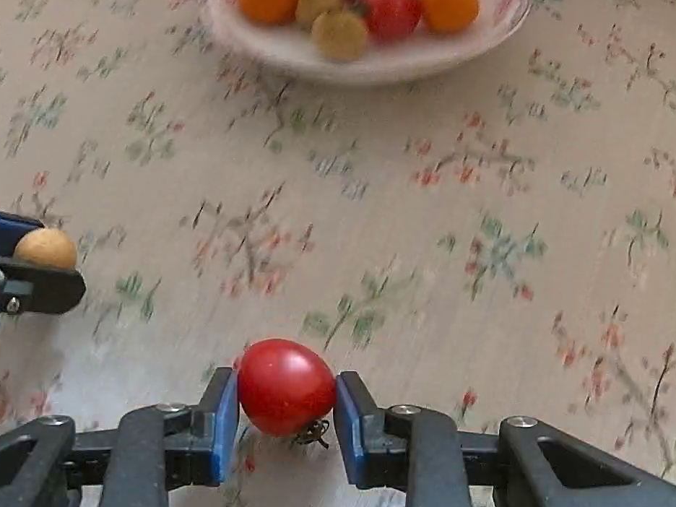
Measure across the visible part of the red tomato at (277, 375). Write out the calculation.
True span ≈ 2.5 cm
Edges: (255, 343), (309, 423)
Span in the image = √((309 - 255)² + (423 - 343)²) = 97 px
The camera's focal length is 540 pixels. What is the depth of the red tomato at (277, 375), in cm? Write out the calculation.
Depth = focal length · true span / span in the image = 540 · 2.5 / 97 = 13.9 cm
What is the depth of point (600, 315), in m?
0.178
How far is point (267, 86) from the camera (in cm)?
27.0
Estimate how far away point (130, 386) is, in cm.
18.9
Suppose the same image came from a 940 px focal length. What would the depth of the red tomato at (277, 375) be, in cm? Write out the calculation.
Depth = focal length · true span / span in the image = 940 · 2.5 / 97 = 24.2 cm
